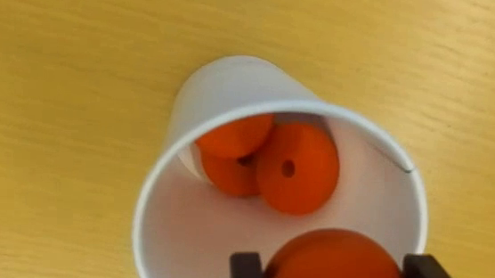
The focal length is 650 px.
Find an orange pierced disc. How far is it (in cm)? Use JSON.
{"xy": [231, 142], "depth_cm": 25.6}
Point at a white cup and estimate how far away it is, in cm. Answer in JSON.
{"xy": [231, 99], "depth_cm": 18.6}
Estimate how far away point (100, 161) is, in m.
0.294
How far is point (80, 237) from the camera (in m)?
0.312
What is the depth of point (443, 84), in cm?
29.2
